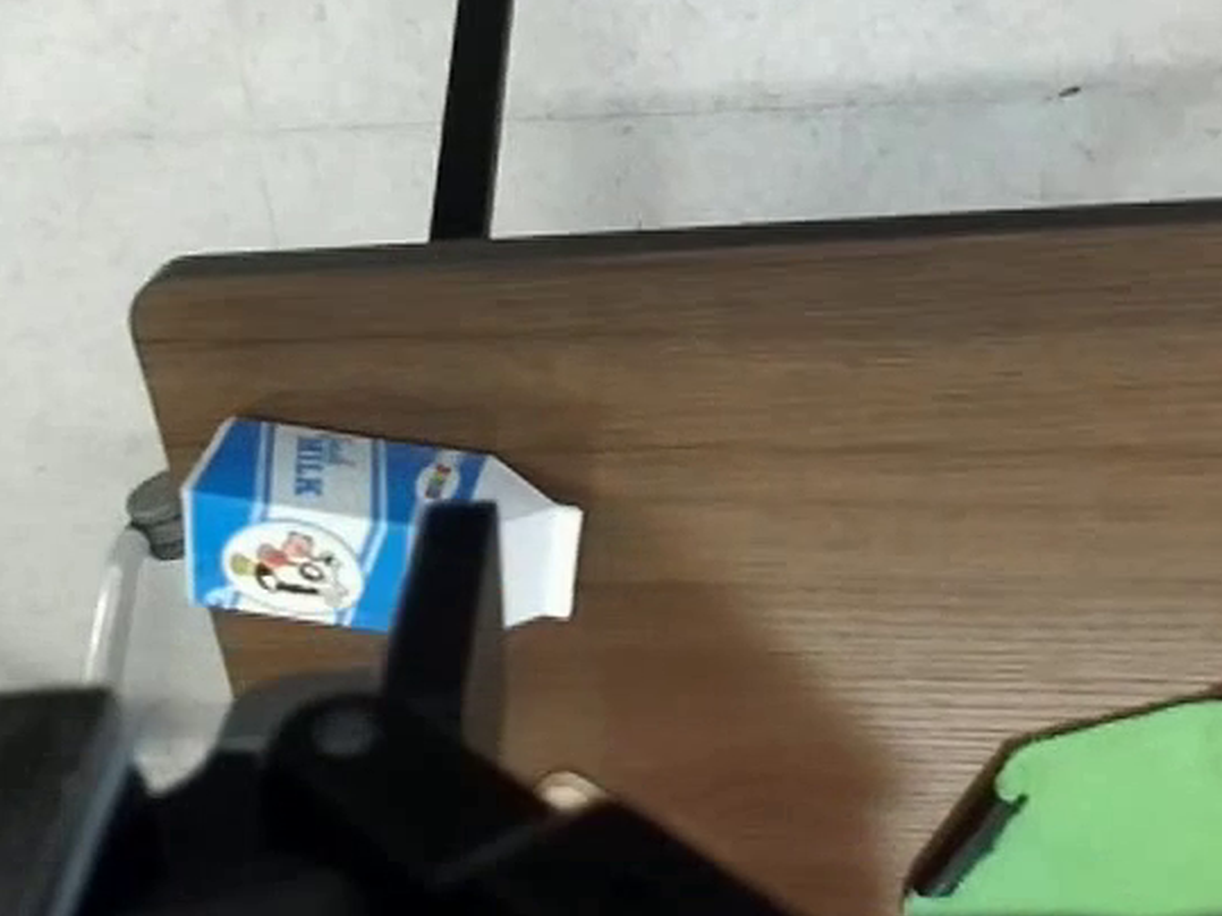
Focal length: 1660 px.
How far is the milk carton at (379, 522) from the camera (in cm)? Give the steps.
True size ≈ 5.5 cm
Endpoints: (363, 633), (392, 443)
Size in pixels = √((392 - 363)² + (633 - 443)²) = 192 px
Depth = focal length · true size / size in pixels = 1660 · 5.5 / 192 = 47.6 cm
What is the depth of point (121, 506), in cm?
146.8
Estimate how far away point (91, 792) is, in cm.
10.5
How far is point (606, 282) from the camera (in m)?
0.460
